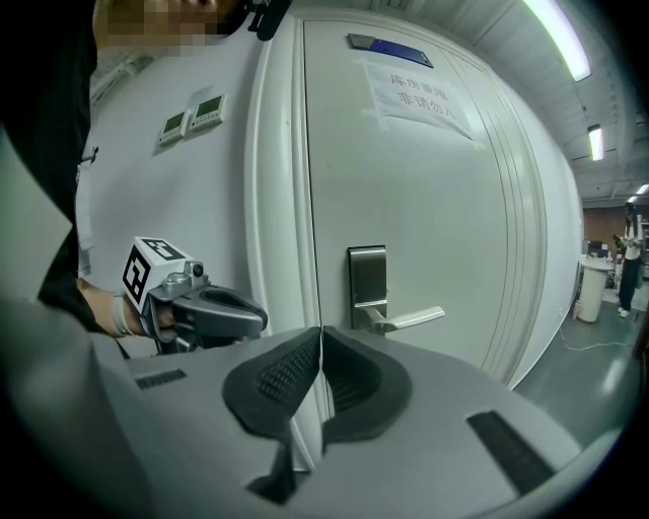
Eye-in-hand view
**Tell me how far into the scene the lock plate seen at (367, 277) sits, measured from the camera. Use millimeters. Tell me briefly.**
It's about 268 millimetres away.

**Give me the depth of pixel (365, 313). Use millimeters. Tell me briefly.**
Roughly 272 millimetres from the viewpoint.

**How far is pixel (277, 243) from me, looking through this camera, in millimeters? Tell me briefly.**
The camera is 244 millimetres from pixel (277, 243).

